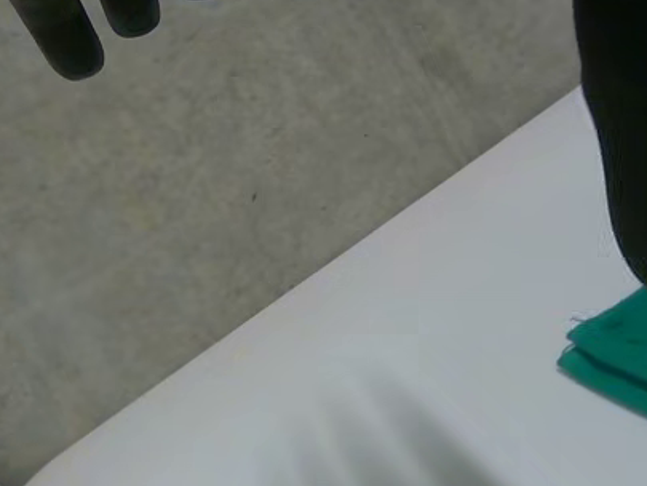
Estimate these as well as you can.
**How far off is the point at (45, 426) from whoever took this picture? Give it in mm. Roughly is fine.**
About 611 mm

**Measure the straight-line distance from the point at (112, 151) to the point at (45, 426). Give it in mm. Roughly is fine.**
About 274 mm

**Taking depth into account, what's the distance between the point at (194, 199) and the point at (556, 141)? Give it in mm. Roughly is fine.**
About 357 mm

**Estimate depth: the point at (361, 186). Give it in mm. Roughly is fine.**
About 649 mm

